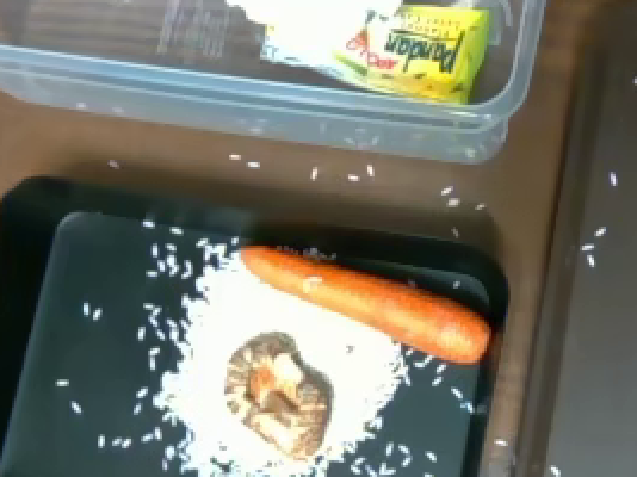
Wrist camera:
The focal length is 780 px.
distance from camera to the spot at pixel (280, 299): 0.421 m
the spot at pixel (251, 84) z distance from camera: 0.352 m
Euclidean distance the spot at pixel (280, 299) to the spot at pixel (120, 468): 0.125 m
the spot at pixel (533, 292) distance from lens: 0.395 m
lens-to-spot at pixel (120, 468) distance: 0.428 m
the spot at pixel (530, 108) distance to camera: 0.418 m
